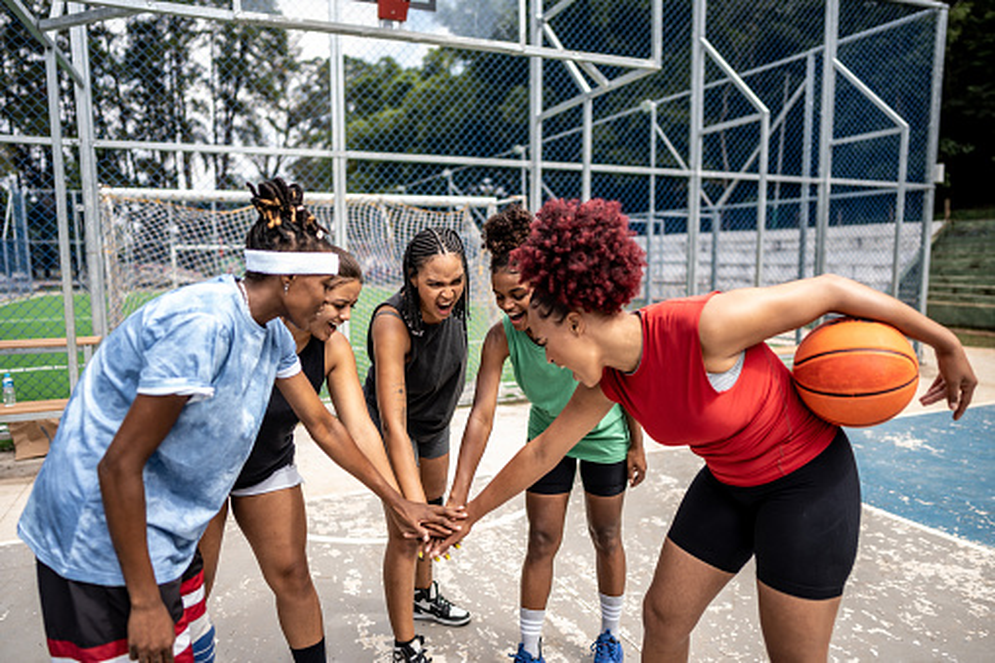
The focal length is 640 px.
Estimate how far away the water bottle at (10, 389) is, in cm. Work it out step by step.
Edges: (8, 372), (9, 406)
Physical span ≈ 33.2 cm
Span in the image = √((9 − 8)² + (406 − 372)²) = 34 px
Depth = focal length × physical span ÷ span in the image = 640 × 33.2 ÷ 34 = 624.9 cm
